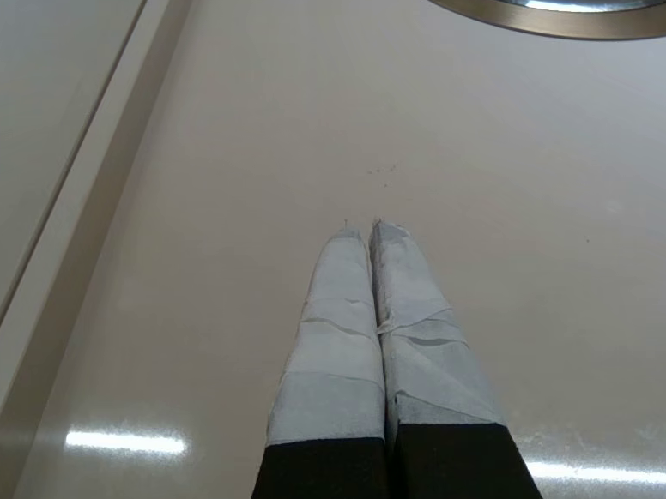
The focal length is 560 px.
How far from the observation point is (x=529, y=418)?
0.229 meters

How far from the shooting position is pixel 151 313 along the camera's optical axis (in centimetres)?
25.6

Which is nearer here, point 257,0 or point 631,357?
point 631,357

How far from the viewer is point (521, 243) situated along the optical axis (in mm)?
284

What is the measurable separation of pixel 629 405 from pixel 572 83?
0.216m

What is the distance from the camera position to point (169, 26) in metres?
0.374

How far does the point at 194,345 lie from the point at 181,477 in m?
0.058

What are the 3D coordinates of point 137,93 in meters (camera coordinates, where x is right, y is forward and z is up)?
(-0.114, 0.325, 0.091)

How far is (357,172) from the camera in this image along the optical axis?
31.2cm

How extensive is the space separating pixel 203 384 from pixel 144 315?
47 millimetres

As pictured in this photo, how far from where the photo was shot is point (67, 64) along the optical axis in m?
0.377

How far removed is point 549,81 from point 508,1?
8.7cm

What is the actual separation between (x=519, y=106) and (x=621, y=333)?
15.8 centimetres

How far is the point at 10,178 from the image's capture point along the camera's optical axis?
313 millimetres

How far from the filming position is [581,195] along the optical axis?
1.001 feet

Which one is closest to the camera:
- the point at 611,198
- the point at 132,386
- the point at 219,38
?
the point at 132,386

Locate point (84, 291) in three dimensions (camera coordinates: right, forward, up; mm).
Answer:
(-118, 260, -20)

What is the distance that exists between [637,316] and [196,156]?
0.241 m

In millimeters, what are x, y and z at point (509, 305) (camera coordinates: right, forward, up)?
(82, 262, -26)

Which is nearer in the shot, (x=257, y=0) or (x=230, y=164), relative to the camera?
(x=230, y=164)

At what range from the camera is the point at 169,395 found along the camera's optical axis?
23.1 centimetres

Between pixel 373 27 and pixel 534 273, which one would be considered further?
pixel 373 27

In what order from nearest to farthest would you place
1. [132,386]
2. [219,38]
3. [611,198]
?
[132,386]
[611,198]
[219,38]
